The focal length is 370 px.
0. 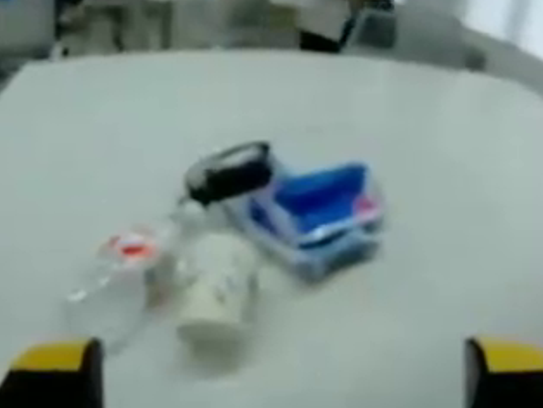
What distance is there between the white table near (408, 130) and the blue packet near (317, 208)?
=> Approx. 17.0 in.
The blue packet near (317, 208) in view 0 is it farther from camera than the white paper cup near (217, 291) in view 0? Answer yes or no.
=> Yes.
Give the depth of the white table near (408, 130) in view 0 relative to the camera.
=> Approx. 29.0 in.
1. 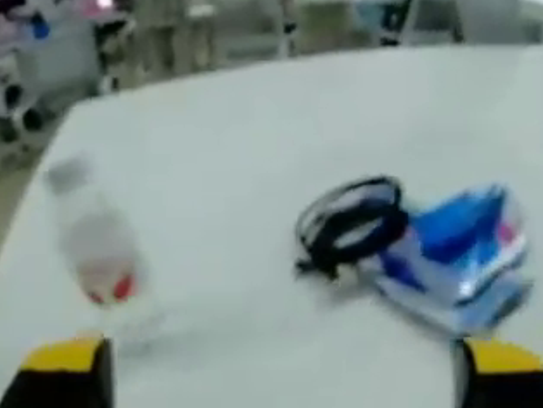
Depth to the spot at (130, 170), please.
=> Approx. 21.9 in.
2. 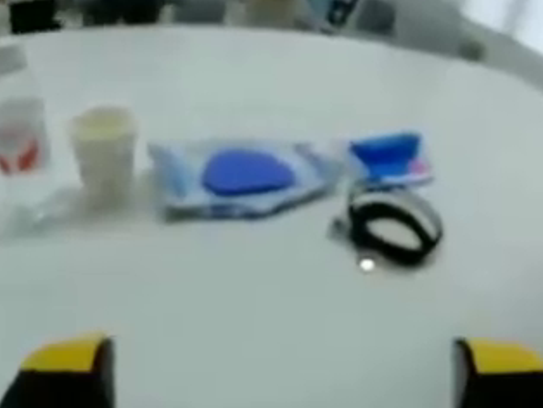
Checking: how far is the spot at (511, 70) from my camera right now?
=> Approx. 81.1 in.
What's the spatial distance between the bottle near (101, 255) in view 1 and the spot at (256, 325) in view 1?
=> Approx. 5.7 in.
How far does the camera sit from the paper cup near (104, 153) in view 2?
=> Approx. 12.2 in.
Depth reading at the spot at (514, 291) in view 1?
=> Approx. 10.7 in.
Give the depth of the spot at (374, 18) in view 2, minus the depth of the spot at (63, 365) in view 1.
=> 82.5 in.
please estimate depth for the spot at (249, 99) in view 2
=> Approx. 24.4 in.
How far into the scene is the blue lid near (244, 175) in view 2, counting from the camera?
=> Approx. 16.2 in.
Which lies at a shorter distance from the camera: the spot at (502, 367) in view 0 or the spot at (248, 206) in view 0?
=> The spot at (502, 367) in view 0.
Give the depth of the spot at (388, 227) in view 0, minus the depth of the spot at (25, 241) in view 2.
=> 6.2 in.
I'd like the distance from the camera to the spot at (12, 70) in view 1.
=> Approx. 84.7 in.
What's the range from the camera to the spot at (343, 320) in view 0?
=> Approx. 12.6 in.
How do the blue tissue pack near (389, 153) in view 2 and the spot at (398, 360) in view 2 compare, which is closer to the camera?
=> The spot at (398, 360) in view 2.
